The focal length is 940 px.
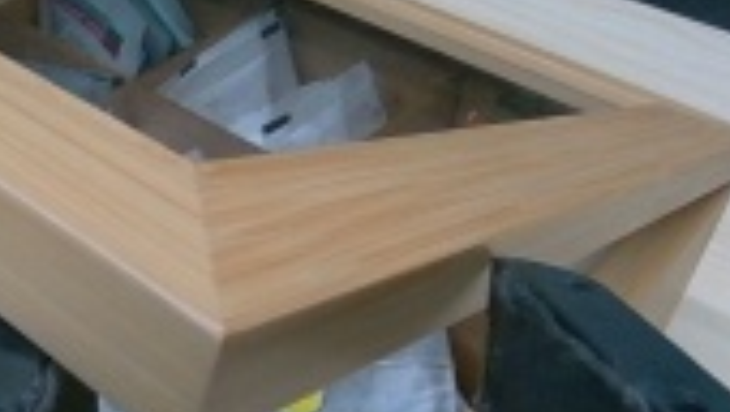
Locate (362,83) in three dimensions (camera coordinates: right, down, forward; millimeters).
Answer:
(-2, -38, 299)

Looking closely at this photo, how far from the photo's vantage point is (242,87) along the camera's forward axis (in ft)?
0.979

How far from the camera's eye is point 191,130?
0.263 meters

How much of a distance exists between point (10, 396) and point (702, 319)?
0.297 m

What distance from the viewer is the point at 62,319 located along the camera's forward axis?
0.245 ft

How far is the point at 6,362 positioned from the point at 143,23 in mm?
231

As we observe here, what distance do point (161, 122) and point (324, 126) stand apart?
0.050 meters

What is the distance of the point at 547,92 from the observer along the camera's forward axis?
0.275m

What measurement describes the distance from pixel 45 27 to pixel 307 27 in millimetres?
85

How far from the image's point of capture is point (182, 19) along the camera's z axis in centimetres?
30.1

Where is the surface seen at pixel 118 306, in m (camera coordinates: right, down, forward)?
(-0.020, 0.008, 0.072)

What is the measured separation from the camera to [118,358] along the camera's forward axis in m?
0.073

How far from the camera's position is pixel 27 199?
7.5cm

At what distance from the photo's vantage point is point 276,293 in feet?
0.250

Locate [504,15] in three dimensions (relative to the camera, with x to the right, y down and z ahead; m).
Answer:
(0.066, -0.094, 0.485)

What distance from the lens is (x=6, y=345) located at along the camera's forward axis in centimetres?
7.8

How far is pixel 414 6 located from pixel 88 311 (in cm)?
24.5
